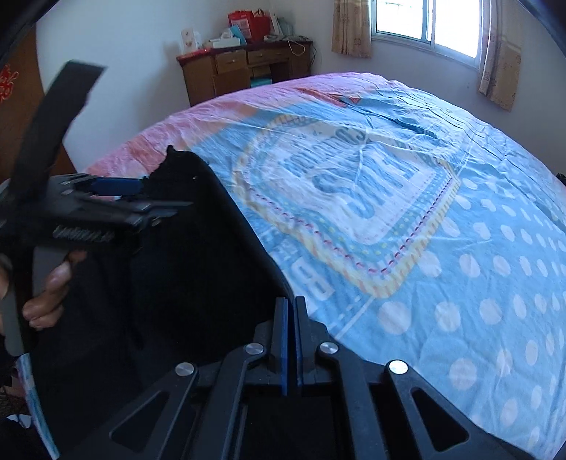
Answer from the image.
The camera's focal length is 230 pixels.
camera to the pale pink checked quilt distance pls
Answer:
There isn't a pale pink checked quilt in this view.
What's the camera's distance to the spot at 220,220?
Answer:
8.7 in
